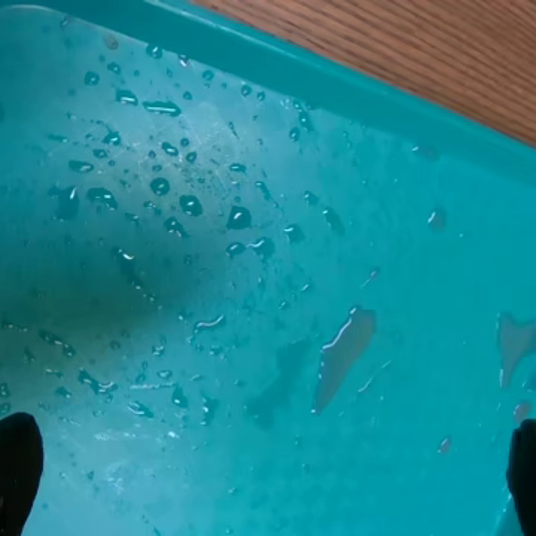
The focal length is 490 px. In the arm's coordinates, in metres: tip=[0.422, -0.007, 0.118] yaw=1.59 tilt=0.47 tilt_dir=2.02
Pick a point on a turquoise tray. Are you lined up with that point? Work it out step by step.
Turquoise tray: at (192, 250)
Where the gripper would land: (154, 279)
Gap right in the picture ≈ 0.017 m
Gap up in the picture ≈ 0.011 m
Picture right, in the arm's axes = (cos(yaw), sin(yaw)) = (cos(1.59), sin(1.59)) = (-0.019, 1.000)
Picture up, in the arm's axes = (-sin(yaw), cos(yaw)) = (-1.000, -0.019)
Move = gap right * picture right + gap up * picture up = 0.017 * (-0.019, 1.000) + 0.011 * (-1.000, -0.019) = (-0.011, 0.017) m
Goal = tip + move = (0.422, -0.007) + (-0.011, 0.017) = (0.411, 0.010) m
Distance to move = sqrt((-0.011)^2 + 0.017^2) = 0.02025 m
Lined up (within 0.02 m)? 0.02025 >= 0.02, so no
